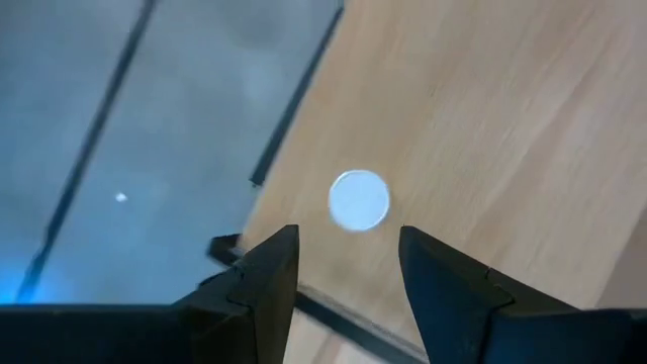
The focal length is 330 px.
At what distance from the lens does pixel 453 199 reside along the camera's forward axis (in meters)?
0.18

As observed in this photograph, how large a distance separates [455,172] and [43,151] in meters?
1.89

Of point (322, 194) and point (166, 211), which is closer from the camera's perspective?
point (322, 194)

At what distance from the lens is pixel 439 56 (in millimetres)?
192

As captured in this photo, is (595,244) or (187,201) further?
(187,201)

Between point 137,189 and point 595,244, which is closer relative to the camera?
point 595,244

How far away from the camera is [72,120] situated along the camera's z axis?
1.45 meters

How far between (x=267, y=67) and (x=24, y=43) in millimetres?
1269

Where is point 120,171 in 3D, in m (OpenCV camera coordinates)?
(-0.870, -0.057, 1.381)

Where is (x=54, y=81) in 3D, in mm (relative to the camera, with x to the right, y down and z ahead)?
(-1247, -475, 1487)

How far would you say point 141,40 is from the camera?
1.39m

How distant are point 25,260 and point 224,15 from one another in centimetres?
141.1

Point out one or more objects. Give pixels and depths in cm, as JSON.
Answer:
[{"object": "white-capped bottle", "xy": [360, 198], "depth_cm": 19.8}]

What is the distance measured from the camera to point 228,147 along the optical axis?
4.117 feet

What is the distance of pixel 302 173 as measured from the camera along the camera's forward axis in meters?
0.21

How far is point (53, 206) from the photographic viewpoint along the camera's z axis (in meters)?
1.44

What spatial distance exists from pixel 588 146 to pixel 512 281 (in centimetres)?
14.8

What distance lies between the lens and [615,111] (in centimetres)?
16.8
